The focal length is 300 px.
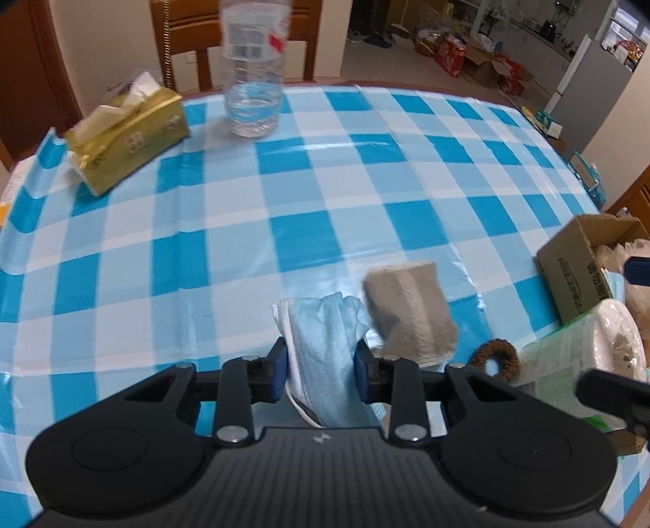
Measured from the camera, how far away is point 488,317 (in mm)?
243

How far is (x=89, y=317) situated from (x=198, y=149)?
0.692ft

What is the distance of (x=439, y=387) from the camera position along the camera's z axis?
91 millimetres

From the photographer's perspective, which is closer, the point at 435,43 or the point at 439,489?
the point at 439,489

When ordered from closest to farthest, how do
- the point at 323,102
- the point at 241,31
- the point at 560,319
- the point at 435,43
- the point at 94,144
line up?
the point at 241,31, the point at 94,144, the point at 560,319, the point at 323,102, the point at 435,43

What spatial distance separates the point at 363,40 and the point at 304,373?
134.93 inches

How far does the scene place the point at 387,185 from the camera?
0.30 meters

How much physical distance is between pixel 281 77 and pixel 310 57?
0.45 m

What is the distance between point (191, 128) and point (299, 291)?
0.25 m

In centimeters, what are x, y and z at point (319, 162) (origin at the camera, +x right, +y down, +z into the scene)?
(-0.2, -11.7, 30.7)

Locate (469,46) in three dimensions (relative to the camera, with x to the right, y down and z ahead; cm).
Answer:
(144.4, -222.2, 208.1)

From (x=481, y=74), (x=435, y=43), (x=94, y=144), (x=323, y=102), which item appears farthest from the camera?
(x=435, y=43)

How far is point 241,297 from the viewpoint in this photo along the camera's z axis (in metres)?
0.23

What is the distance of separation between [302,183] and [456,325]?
19.3cm

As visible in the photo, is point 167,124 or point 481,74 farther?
point 481,74

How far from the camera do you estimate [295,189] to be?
284mm

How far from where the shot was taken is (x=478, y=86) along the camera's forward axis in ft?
7.48

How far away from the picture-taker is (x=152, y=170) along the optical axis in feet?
0.92

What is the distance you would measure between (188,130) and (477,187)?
35.1 centimetres

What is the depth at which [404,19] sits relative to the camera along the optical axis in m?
2.44

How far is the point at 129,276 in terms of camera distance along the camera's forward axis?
221 millimetres

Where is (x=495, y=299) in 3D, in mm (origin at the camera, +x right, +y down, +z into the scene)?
(165, 25, 253)

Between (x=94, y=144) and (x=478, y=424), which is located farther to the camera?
(x=94, y=144)
